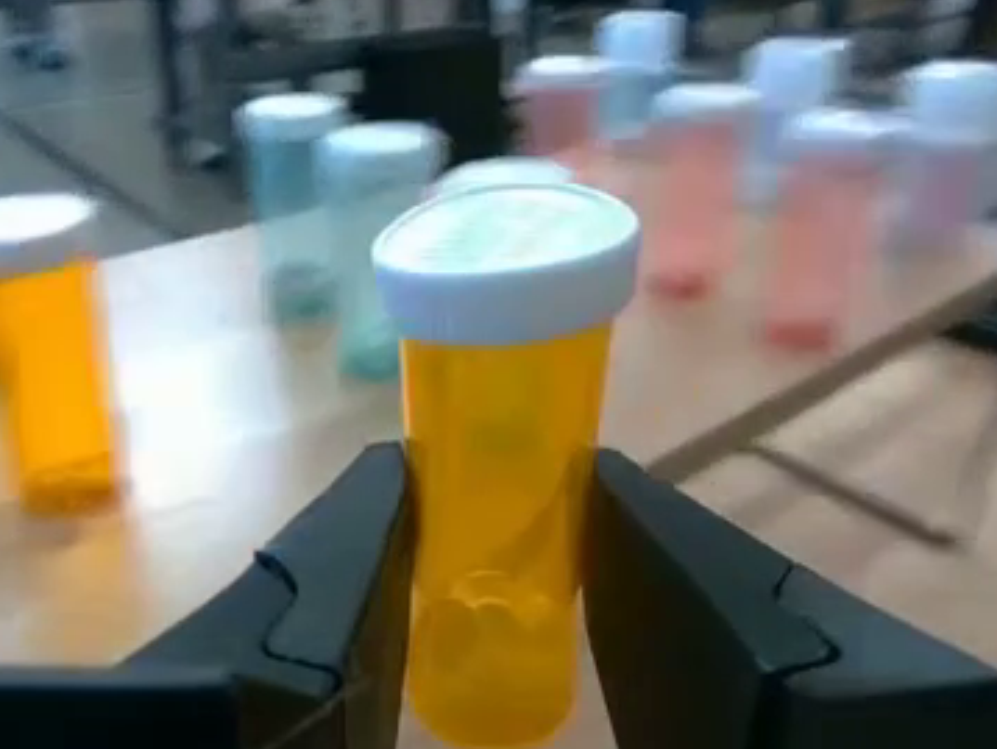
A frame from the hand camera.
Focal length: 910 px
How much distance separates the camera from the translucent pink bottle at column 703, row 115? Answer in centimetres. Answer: Its depth is about 25.9 centimetres.
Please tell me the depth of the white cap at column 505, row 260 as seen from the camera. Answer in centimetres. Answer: Around 8.4 centimetres.
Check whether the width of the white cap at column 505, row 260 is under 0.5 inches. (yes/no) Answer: no
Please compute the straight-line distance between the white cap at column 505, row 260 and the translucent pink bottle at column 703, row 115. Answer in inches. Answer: About 7.8 inches apart.
